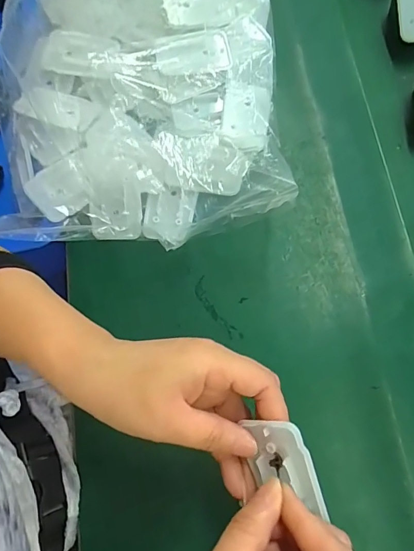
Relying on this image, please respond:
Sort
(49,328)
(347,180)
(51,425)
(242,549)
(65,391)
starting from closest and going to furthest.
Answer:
1. (242,549)
2. (65,391)
3. (49,328)
4. (51,425)
5. (347,180)

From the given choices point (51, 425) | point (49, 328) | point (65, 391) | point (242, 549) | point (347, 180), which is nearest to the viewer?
point (242, 549)

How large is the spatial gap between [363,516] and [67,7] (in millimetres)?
502

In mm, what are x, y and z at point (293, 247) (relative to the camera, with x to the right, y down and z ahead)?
(75, -23, 330)

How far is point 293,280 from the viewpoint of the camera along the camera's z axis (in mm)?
321

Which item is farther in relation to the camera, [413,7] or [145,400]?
[413,7]

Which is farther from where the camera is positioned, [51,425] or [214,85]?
[214,85]

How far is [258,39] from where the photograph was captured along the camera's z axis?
37.2 centimetres

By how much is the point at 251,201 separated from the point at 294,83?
16.2 cm

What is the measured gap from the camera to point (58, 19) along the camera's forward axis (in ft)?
1.27

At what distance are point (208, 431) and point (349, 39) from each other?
1.286 ft

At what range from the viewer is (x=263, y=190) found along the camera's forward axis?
0.924 ft

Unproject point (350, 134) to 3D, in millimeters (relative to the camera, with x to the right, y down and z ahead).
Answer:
(134, -130, 360)

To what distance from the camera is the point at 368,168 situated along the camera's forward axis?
349 mm

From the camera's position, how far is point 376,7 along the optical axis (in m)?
0.41

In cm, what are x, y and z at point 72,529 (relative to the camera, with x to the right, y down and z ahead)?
(-9.4, 18.0, 27.0)

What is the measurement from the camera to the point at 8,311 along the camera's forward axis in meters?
0.24

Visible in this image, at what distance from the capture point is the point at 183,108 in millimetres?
366

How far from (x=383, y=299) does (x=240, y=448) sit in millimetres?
175

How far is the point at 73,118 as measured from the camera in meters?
0.37

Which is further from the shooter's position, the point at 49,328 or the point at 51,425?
the point at 51,425

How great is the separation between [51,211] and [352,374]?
0.28m

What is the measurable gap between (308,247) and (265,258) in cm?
3.8
